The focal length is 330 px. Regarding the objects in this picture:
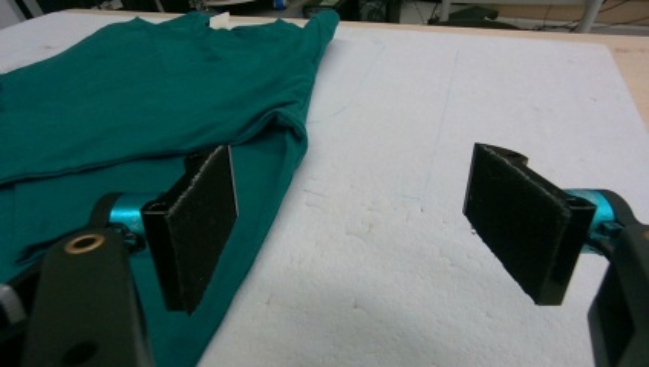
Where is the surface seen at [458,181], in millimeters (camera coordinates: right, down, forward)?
(77, -1, 190)

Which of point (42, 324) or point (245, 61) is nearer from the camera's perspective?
point (42, 324)

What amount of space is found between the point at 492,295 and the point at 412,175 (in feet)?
0.262

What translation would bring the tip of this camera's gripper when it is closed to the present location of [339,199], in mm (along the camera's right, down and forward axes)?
(0, 3, 74)

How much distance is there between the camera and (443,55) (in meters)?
0.314

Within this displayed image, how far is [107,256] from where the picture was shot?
6.3cm

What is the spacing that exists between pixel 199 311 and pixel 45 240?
0.332 ft

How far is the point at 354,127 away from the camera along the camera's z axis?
23.7 cm

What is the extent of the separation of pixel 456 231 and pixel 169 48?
363mm

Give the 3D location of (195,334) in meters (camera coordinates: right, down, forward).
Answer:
(-0.052, 0.062, 0.135)

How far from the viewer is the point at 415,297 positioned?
14.2 cm

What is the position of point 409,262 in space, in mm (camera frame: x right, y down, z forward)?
(40, 37, 154)

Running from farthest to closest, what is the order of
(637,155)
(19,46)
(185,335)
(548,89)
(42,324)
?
(19,46), (548,89), (637,155), (185,335), (42,324)

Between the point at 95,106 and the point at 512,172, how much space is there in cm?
32.1

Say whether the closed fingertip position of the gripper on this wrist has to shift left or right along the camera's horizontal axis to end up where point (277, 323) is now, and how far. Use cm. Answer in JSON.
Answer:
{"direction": "left", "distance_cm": 2.8}

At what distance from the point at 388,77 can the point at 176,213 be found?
10.02 inches

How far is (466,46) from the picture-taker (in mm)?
327

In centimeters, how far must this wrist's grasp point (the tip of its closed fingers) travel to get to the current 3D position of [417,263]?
6.1

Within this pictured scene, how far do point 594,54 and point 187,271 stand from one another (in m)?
0.379

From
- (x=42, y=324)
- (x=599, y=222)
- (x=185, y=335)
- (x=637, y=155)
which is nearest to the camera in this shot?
(x=42, y=324)

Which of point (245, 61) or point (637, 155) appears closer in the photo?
point (637, 155)

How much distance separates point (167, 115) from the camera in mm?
262

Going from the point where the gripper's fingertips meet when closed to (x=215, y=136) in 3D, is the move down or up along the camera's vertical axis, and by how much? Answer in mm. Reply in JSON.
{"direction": "up", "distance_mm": 38}

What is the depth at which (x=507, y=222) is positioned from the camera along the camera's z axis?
0.286 feet

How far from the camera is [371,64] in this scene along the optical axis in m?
0.310

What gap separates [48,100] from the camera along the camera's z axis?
0.298 meters
